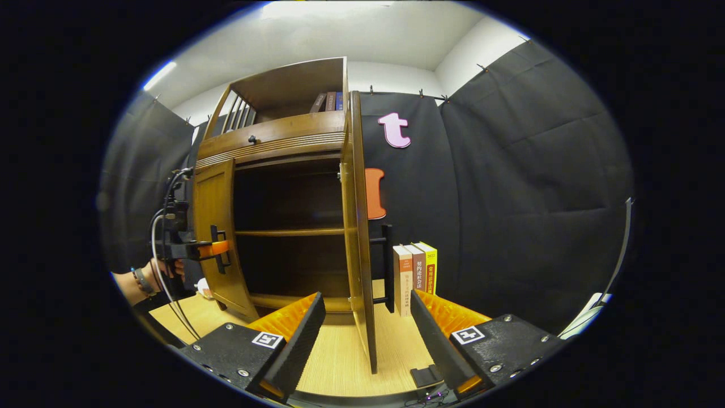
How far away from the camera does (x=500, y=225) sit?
2.562 ft

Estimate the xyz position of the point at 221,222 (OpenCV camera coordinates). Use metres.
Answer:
(-0.352, 0.039, 0.346)

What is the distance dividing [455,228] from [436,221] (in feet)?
0.49

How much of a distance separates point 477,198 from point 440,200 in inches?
9.51

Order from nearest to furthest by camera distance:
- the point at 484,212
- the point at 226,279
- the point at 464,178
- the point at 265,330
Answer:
1. the point at 265,330
2. the point at 226,279
3. the point at 484,212
4. the point at 464,178

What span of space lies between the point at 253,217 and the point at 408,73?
2571 mm

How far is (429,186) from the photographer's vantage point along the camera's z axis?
1.08 meters

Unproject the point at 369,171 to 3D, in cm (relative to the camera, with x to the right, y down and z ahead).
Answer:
(3.2, -24.7, 104.4)

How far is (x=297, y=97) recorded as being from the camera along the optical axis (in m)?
0.82

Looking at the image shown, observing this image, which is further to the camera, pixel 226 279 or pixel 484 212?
pixel 484 212

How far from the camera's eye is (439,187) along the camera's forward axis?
108.4 centimetres

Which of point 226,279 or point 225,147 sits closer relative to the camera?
point 226,279

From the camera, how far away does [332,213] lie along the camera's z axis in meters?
0.85

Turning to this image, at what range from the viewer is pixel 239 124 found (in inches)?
29.02

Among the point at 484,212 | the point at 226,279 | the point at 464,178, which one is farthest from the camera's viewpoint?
the point at 464,178

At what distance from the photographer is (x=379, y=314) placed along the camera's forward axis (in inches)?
23.52

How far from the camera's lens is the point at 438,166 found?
1.09 m

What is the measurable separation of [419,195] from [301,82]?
1015mm

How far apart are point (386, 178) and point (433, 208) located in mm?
364

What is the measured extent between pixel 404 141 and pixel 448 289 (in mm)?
1166

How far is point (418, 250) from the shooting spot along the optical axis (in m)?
0.58

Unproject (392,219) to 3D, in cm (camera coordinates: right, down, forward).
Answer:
(16.9, 7.1, 106.1)

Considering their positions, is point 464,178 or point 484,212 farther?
point 464,178
